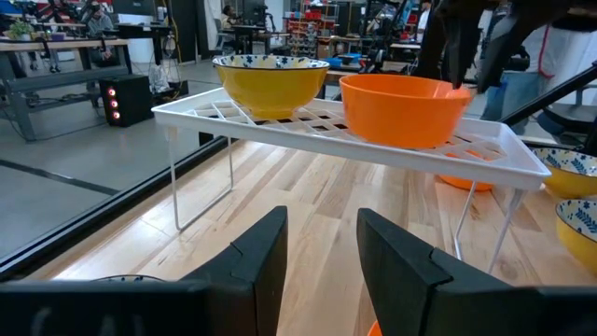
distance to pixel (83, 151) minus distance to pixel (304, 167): 6.7 feet
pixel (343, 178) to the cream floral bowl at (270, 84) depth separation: 0.8 feet
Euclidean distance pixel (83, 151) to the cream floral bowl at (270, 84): 9.8 feet
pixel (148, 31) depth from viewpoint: 10.9 feet
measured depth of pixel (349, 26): 10.0 feet
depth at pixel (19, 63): 8.8 feet
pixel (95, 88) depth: 11.7 feet
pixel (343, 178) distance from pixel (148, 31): 12.0 feet
